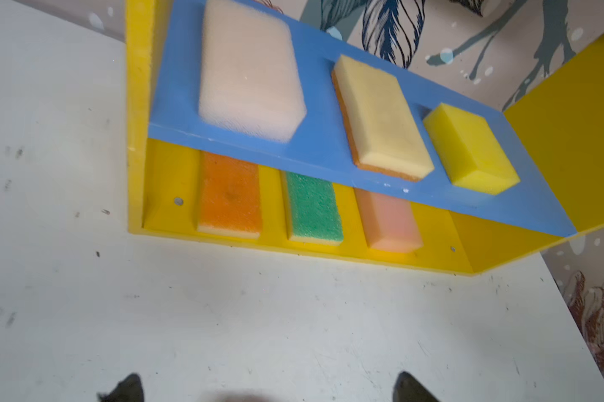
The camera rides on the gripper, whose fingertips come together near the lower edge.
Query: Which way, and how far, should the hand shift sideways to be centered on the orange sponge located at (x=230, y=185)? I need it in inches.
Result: left by 1.4 in
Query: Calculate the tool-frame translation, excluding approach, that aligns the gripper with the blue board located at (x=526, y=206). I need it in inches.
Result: right by 11.9 in / down by 1.7 in
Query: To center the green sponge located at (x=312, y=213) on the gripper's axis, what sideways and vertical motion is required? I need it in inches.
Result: right by 2.3 in / down by 2.3 in
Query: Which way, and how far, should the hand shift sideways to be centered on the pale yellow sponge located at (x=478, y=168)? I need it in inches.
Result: right by 7.9 in
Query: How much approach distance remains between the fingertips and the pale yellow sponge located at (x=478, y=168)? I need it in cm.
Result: about 19.6 cm
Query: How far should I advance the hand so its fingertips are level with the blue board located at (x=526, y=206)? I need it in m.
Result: about 0.236 m
